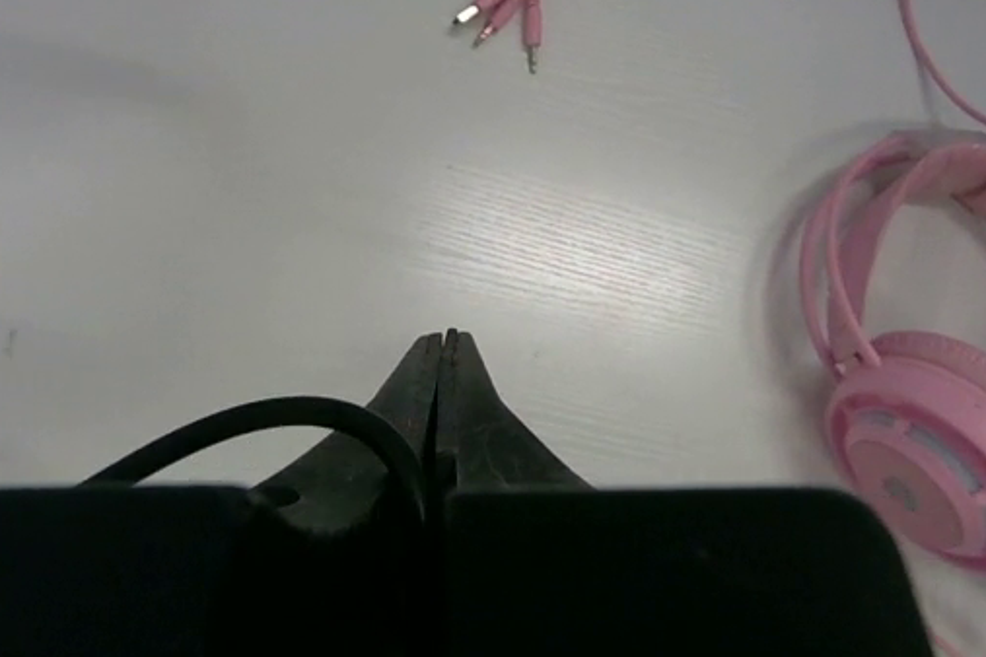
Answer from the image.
Query: Camera view: the headphones at column 959, row 446 left or right of the gripper?
Result: right
Query: What's the distance to the headphones at column 959, row 446 from the camera position, in m? Digits only.
Result: 0.301
